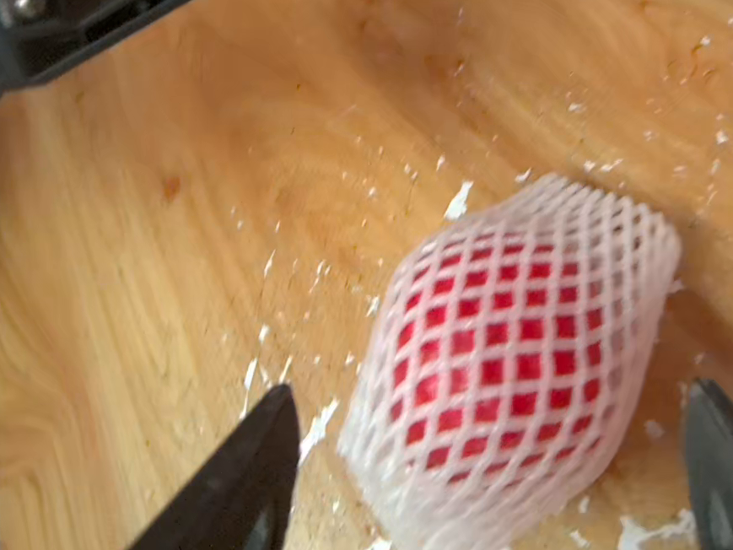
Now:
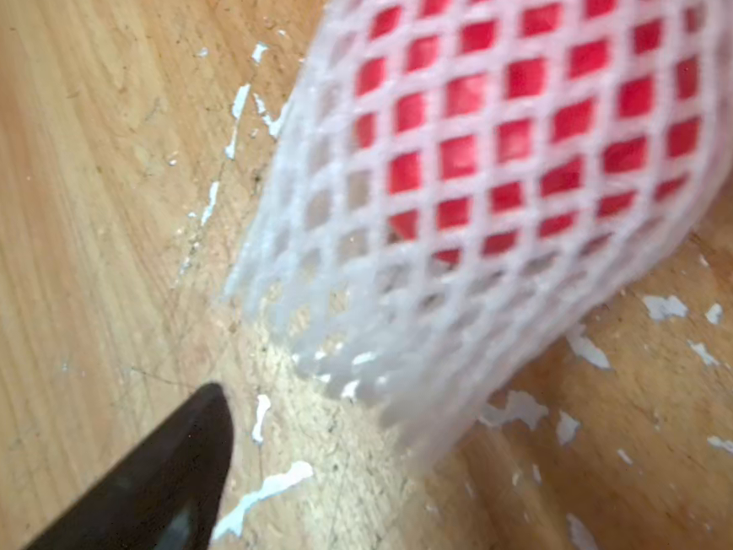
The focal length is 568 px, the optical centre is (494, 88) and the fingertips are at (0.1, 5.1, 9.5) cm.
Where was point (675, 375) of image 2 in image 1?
out of view
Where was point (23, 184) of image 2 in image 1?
[89, 463]
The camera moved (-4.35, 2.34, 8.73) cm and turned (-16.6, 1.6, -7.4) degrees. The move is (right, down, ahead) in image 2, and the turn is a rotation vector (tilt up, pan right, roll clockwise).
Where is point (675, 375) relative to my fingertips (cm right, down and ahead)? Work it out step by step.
Same point in image 1: out of view, so can't triangulate
Estimated depth ≈ 13.8 cm
Right of the camera ≈ 4.4 cm
Down from the camera ≈ 6.5 cm
From the fingertips = (right, down, depth) - fingertips = (4.4, 6.5, 13.8) - (0.1, 5.1, 9.5) = (4.3, 1.4, 4.3) cm
If I closed now, would that point be between the fingertips? no
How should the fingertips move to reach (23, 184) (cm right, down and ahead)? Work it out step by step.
Same point in image 1: (89, 463)
Lens distortion: small
Without the rotation = (89, 463) rotated by (16.6, -1.6, 7.4) degrees = (84, 217)
Shift in x = 84 - 23 = 61 px
Pixels from centre = 84 - 494 = -410 px
Depth = (focal length * move right - pixels from centre * move ahead) / shift = (568 * (-4.35) - (-410) * 8.73) / 61 = (-2470.8 - (-3579.3)) / 61 = 1108.5 / 61 = 18.2 cm
Right of the camera ≈ -15.1 cm
Down from the camera ≈ 2.9 cm
From the fingertips = (right, down, depth) - fingertips = (-15.1, 2.9, 18.2) - (0.1, 5.1, 9.5) = (-15.2, -2.2, 8.7) cm
If I closed now, would that point be between the fingertips? no
